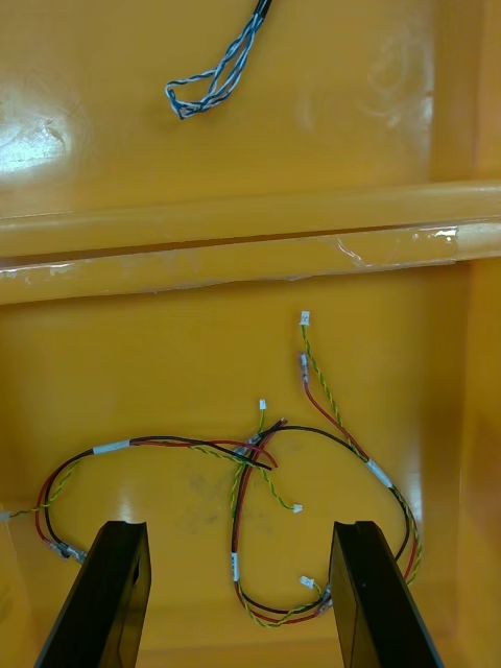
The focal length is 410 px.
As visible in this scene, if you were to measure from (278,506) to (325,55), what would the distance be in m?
0.262

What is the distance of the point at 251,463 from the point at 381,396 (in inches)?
3.56

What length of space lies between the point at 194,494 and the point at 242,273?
0.541 ft

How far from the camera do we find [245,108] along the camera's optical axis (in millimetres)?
211

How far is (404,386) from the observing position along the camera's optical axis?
0.250 m

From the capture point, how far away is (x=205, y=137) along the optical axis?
0.215 m

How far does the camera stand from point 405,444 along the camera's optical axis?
0.849 ft

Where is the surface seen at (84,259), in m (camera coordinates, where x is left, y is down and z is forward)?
(0.064, -0.030, 0.168)

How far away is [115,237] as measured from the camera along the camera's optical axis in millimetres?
165

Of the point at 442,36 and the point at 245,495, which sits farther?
the point at 245,495

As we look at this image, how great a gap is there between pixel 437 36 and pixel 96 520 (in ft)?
1.121

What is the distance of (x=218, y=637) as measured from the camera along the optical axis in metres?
0.297

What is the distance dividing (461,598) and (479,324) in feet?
0.655

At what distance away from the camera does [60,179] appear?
0.722 feet

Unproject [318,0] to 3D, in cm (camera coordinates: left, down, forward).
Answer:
(-3.8, -16.3, 19.9)

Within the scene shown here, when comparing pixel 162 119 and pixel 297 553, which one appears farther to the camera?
pixel 297 553

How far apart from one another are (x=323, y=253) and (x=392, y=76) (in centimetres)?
11.6

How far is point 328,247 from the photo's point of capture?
6.52 inches

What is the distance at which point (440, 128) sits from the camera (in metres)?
0.214

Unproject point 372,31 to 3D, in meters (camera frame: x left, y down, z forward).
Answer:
(-0.065, -0.150, 0.202)

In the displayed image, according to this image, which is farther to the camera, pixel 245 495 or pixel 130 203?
pixel 245 495
